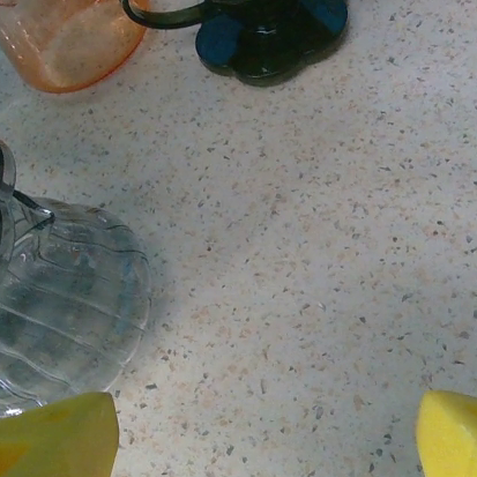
(1) If a right-to-left scan line sweeps across the photo, does it pass the gripper after or before the translucent orange plastic measuring cup?
Options: after | before
Solution: before
(2) Scanning the gripper right-to-left across the camera view, does it line up with the translucent orange plastic measuring cup before or after crossing where it is now?
Options: before | after
Solution: after
